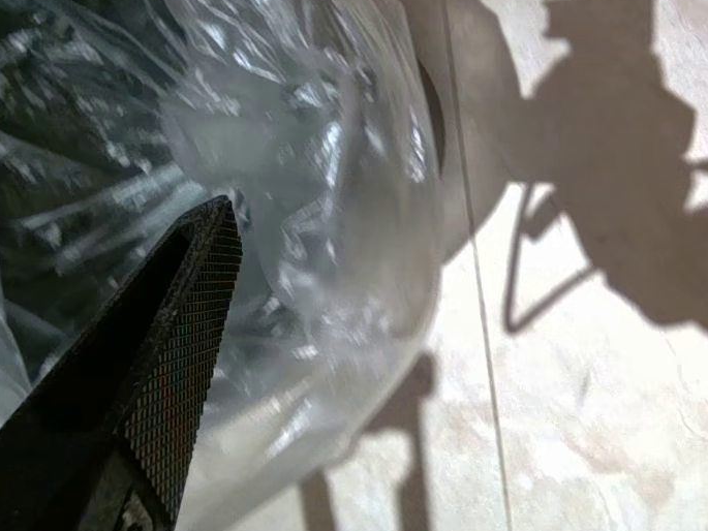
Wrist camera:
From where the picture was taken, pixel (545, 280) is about 50 cm away.
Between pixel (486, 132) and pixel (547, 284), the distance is 12 cm.
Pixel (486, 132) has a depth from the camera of 49 cm.
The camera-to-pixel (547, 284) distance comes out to 50 cm.
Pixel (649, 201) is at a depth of 46 cm.
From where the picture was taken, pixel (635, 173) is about 46 cm away.
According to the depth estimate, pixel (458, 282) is 53 cm from the camera.
